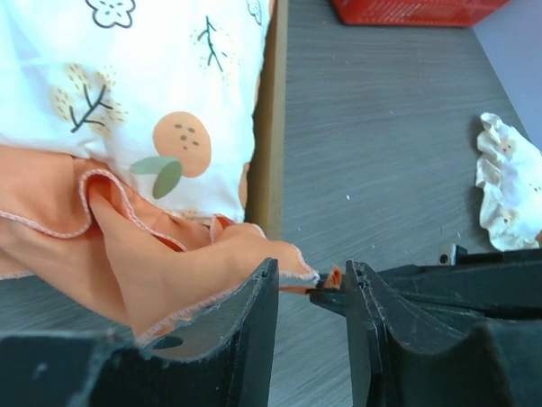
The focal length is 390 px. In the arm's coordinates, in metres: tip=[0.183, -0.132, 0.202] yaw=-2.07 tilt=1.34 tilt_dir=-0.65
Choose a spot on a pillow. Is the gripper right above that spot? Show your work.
Pillow: pixel (112, 81)
Where the gripper would land: (183, 329)
Error right in the picture ≈ -0.083 m
Error up in the picture ≈ 0.095 m
Picture right, in the arm's axes = (cos(yaw), sin(yaw)) = (cos(-2.07), sin(-2.07)) = (-0.479, -0.878)
Picture up, in the arm's axes = (-sin(yaw), cos(yaw)) = (0.878, -0.479)
Move = error right · picture right + error up · picture up = -0.083 · (-0.479, -0.878) + 0.095 · (0.878, -0.479) = (0.123, 0.027) m
Target = tip + move = (0.183, -0.132) + (0.123, 0.027) = (0.306, -0.105) m
Distance to move = √(0.123² + 0.027²) = 0.126 m
Lined up (within 0.02 m)? 0.126 ≥ 0.02, so no
